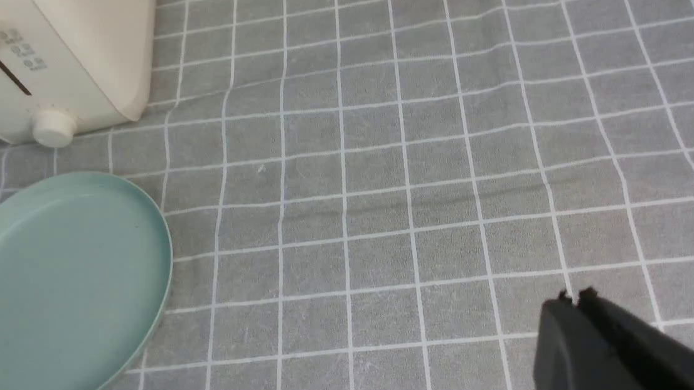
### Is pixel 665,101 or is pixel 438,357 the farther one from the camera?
Pixel 665,101.

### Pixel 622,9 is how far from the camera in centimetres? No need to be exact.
47 cm.

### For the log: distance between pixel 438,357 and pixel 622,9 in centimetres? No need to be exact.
32 cm.

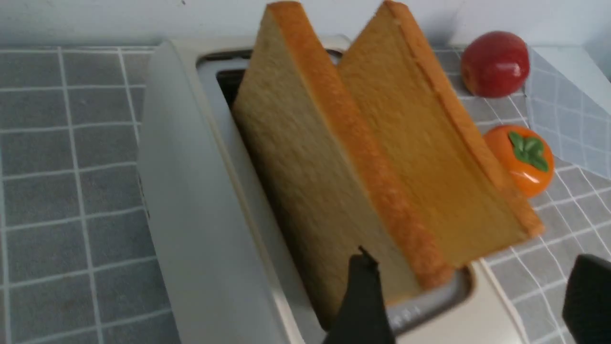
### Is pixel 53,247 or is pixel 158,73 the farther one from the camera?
Pixel 53,247.

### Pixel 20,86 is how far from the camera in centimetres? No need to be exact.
33 cm.

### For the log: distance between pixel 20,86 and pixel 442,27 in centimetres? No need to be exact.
47 cm.

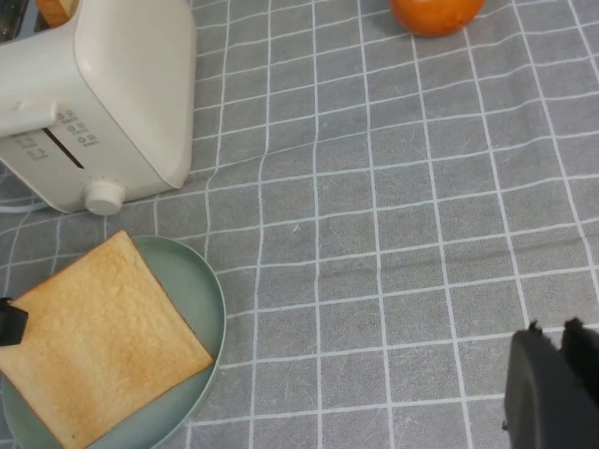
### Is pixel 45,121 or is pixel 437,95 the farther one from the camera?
Pixel 437,95.

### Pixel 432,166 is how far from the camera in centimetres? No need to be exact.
46 cm.

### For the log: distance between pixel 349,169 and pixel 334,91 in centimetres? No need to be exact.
10 cm.

